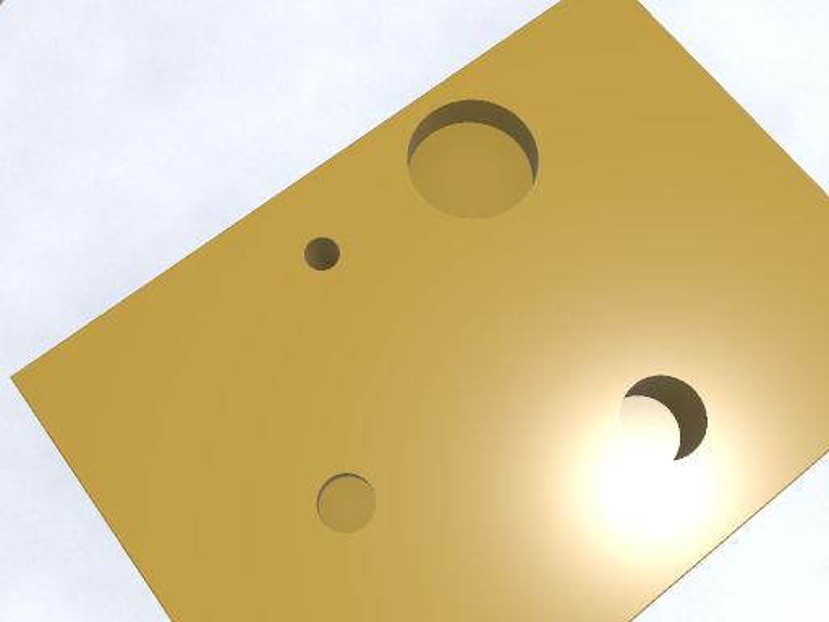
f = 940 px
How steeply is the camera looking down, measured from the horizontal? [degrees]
~73°.
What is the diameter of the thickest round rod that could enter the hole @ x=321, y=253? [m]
~0.009 m.
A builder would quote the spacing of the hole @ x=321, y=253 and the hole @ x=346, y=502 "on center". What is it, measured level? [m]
~0.065 m.
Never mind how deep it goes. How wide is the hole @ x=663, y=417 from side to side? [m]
~0.022 m.
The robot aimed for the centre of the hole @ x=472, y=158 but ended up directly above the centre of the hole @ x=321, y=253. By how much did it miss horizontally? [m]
~0.049 m.
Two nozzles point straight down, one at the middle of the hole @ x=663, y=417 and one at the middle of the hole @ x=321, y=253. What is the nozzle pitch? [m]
~0.096 m.
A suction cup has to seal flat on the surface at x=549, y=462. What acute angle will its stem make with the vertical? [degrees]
~0°.
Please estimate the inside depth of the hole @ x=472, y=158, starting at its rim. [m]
~0.013 m.
